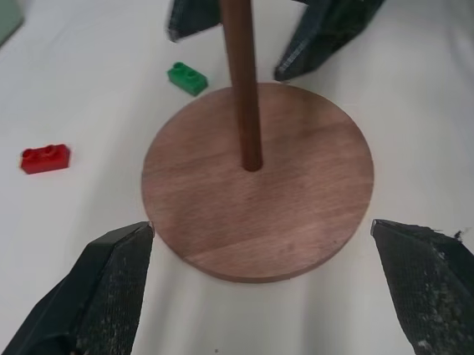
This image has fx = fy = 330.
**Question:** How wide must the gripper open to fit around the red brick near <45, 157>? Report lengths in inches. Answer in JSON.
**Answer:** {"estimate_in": 0.7}

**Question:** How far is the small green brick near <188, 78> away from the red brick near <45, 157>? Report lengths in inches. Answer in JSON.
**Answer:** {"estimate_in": 4.6}

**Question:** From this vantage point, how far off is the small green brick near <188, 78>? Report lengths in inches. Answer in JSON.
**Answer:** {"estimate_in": 9.8}

